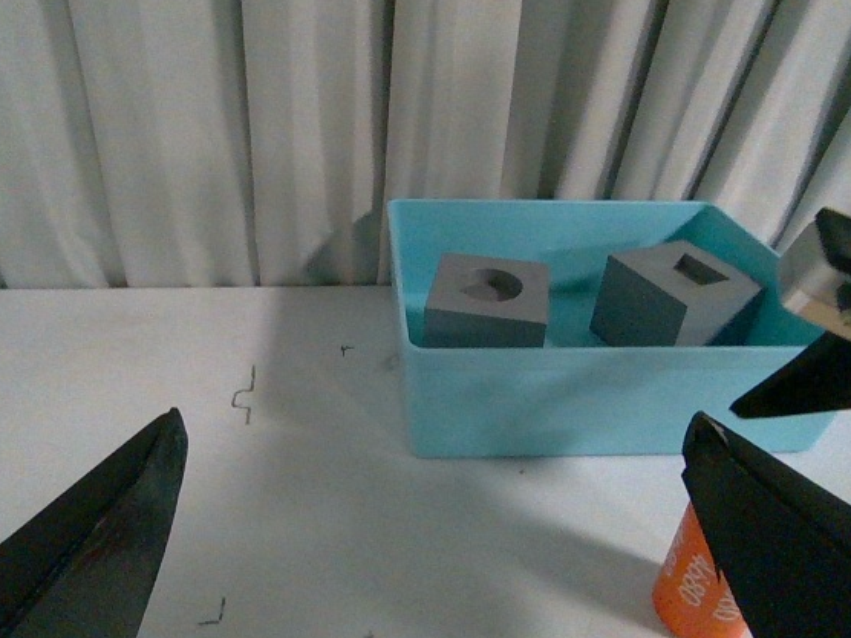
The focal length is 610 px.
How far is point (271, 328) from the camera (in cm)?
57.2
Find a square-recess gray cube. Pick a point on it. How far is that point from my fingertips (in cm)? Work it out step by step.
Where the fingertips would meet: at (420, 418), depth ~ 10.2 cm
Square-recess gray cube: at (487, 303), depth ~ 43.8 cm
Forward = object depth - fingertip depth = 43.8 - 10.2 = 33.6 cm
Right of the fingertips ~ 7.8 cm
Down from the fingertips ~ -1.2 cm
Distance = sqrt(forward**2 + right**2 + down**2) = sqrt(33.6**2 + 7.8**2 + (-1.2)**2) = 34.5 cm
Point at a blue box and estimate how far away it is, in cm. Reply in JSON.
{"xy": [567, 397], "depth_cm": 40.0}
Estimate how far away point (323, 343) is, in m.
0.552
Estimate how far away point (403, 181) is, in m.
0.564
